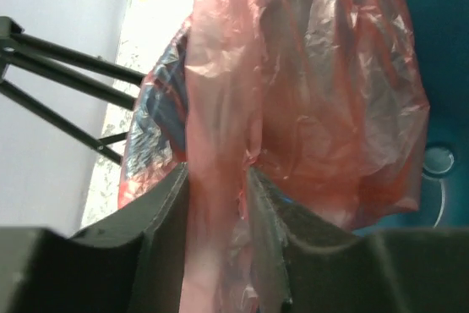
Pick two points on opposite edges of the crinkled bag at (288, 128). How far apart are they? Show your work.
Real size ≈ 16.9 cm
Edges: (131, 128), (425, 128)
Apparent size = 425 − 131 = 294 px
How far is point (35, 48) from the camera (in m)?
0.263
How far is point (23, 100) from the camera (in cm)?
29.8
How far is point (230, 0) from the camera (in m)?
0.127
